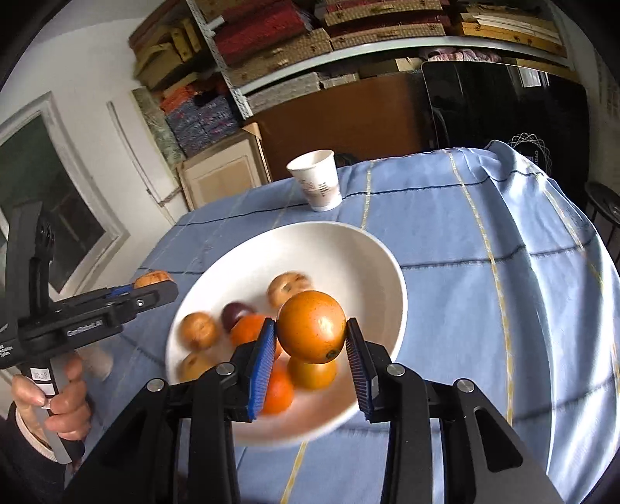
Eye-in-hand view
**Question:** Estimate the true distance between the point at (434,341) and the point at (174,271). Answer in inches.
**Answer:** approximately 17.6in

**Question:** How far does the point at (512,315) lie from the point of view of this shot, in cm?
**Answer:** approximately 15.2cm

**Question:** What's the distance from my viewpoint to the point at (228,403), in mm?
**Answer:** approximately 61mm

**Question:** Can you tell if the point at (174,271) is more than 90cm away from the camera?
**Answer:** nope

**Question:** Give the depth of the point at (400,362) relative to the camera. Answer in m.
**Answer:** approximately 0.173m

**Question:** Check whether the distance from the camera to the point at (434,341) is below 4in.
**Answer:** nope

